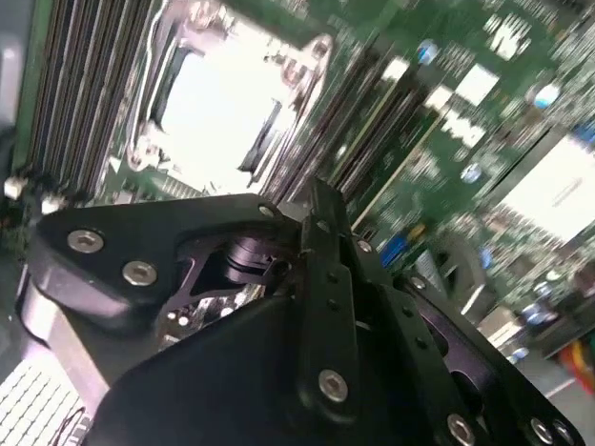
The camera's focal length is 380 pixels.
[INFO] estimated depth of point x=227, y=304 (m): 0.242
[INFO] excess range of point x=491, y=10 relative to point x=47, y=308 (m): 0.078
[INFO] less depth (point x=412, y=354 vs point x=307, y=41): point x=412, y=354
[INFO] point x=454, y=11 distance from viewpoint (m): 0.151
[INFO] distance between point x=69, y=236 and point x=307, y=41 (m): 0.128
